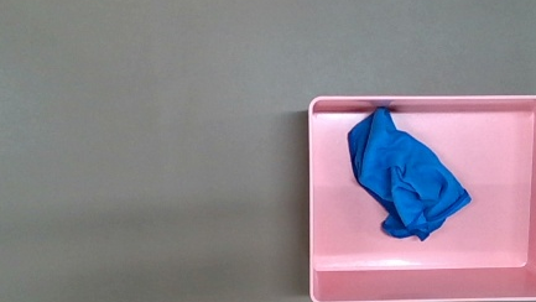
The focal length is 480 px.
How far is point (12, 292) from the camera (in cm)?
66.0
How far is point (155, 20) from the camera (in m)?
0.619
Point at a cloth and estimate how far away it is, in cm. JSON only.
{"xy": [404, 173], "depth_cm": 59.7}
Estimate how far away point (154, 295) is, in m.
0.663
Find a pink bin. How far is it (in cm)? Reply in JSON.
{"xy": [445, 286], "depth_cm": 60.8}
